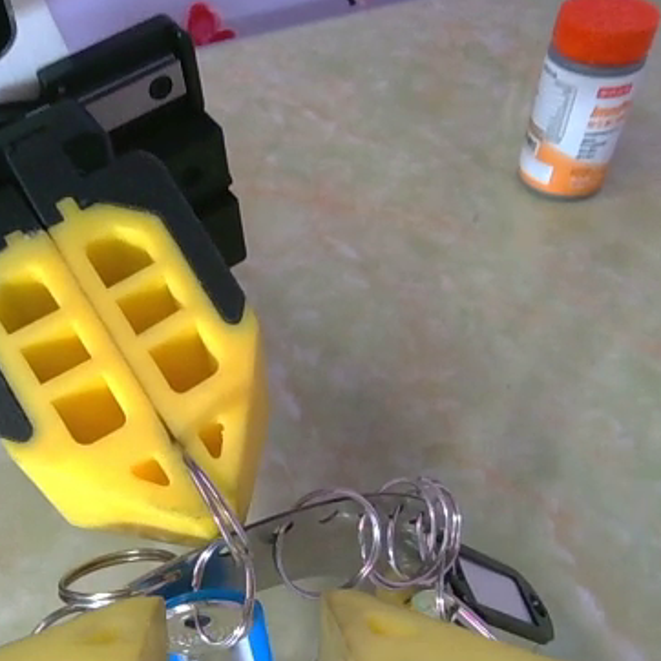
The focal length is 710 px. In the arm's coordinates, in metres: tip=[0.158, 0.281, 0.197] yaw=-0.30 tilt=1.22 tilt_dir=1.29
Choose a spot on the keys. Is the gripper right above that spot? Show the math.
Keys: at (216, 640)
Spot straight below the gripper: below the picture
Offset right in the picture ~ -0.006 m
Offset up in the picture ~ 0.011 m
Picture right, in the arm's axes = (cos(yaw), sin(yaw)) = (cos(-0.30), sin(-0.30)) = (0.955, -0.296)
Picture up, in the arm's axes = (-sin(yaw), cos(yaw)) = (0.296, 0.955)
Move = offset right * picture right + offset up * picture up = -0.006 * (0.955, -0.296) + 0.011 * (0.296, 0.955) = (-0.002, 0.012) m
Target = tip + move = (0.158, 0.281) + (-0.002, 0.012) = (0.156, 0.293) m
Length of the move = sqrt((-0.002)**2 + 0.012**2) = 0.012 m
Lined up (within 0.02 m)? 0.012 < 0.02, so yes
